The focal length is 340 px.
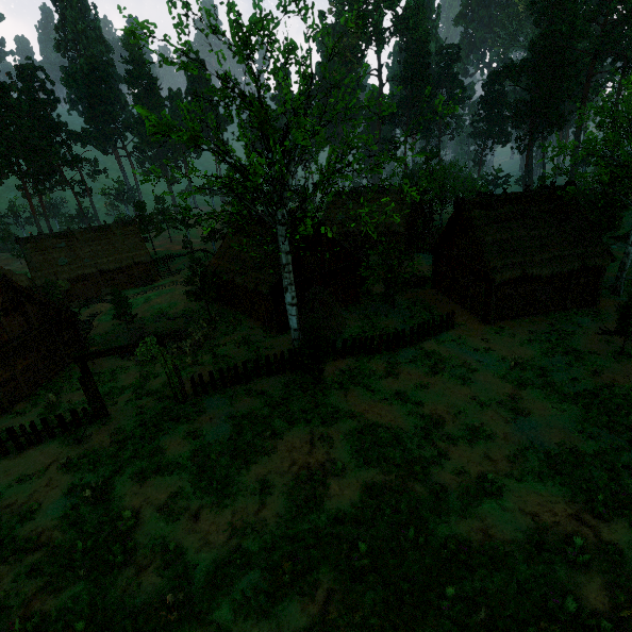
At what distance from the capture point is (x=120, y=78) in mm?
74370

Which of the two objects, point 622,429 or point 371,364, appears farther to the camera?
point 371,364

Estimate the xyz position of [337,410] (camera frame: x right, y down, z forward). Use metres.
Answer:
(0.97, 4.31, 15.46)

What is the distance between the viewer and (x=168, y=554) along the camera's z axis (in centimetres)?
957

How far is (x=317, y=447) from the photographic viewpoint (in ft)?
43.7

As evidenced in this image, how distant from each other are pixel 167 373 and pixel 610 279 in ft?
111

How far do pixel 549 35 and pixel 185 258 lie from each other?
64988mm

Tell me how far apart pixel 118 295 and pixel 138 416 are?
1863 cm

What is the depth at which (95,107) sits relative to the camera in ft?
221

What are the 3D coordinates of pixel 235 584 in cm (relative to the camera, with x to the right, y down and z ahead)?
(-209, 696, 875)

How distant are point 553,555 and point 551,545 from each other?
13.4 inches

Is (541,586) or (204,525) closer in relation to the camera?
(541,586)

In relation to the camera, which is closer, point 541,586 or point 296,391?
point 541,586

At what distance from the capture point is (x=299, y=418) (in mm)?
15137

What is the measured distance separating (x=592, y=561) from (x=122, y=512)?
43.0 feet

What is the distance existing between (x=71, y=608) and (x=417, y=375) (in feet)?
52.7

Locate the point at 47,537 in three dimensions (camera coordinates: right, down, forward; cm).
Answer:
(-851, 703, 1067)

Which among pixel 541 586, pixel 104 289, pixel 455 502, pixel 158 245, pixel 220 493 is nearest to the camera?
pixel 541 586

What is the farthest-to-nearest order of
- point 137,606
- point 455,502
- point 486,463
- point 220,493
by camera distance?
point 486,463 > point 220,493 > point 455,502 > point 137,606

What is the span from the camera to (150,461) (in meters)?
13.3

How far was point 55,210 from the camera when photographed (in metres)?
70.9

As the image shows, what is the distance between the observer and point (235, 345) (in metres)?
22.5

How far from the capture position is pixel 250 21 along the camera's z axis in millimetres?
10489
